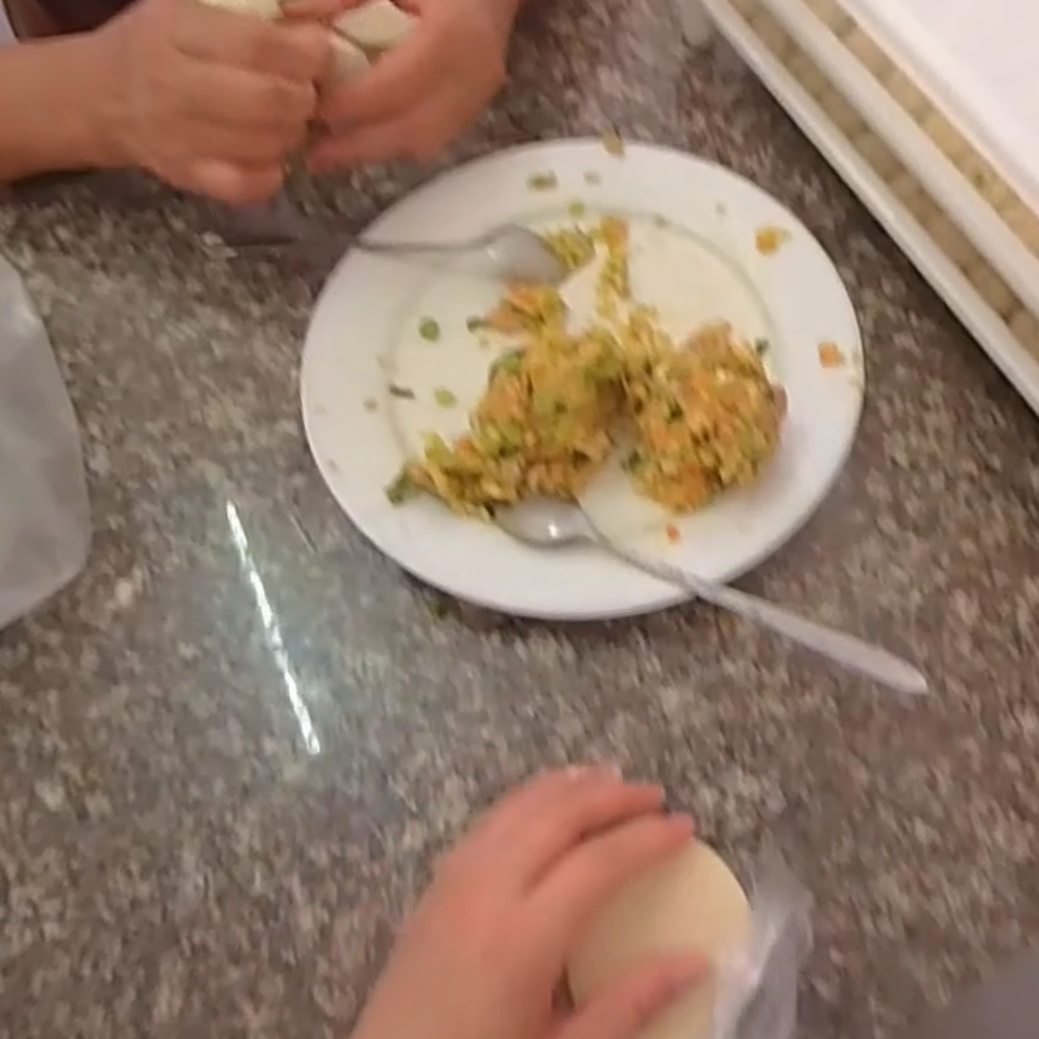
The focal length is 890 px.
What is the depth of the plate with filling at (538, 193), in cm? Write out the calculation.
Edges: (300, 380), (864, 380)
Real size parallel to the image plane ≈ 25.0 cm
Size in pixels = 864 - 300 = 564 px
Depth = focal length * real size / size in pixels = 890 * 25.0 / 564 = 39.5 cm
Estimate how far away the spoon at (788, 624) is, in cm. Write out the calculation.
Edges: (501, 512), (926, 679)
Real size parallel to the image plane ≈ 18.3 cm
Size in pixels = sqrt((926 - 501)^2 + (679 - 512)^2) = 457 px
Depth = focal length * real size / size in pixels = 890 * 18.3 / 457 = 35.6 cm
